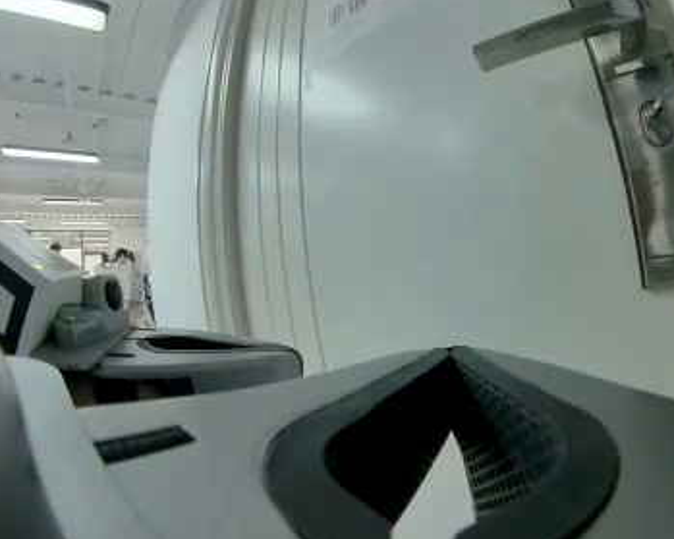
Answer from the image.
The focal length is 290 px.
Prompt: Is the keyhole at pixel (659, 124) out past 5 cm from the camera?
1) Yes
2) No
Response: 1) Yes

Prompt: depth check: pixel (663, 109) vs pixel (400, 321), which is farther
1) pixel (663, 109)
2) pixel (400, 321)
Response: 2) pixel (400, 321)

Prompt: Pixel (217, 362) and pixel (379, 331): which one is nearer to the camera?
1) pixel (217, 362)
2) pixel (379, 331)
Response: 1) pixel (217, 362)

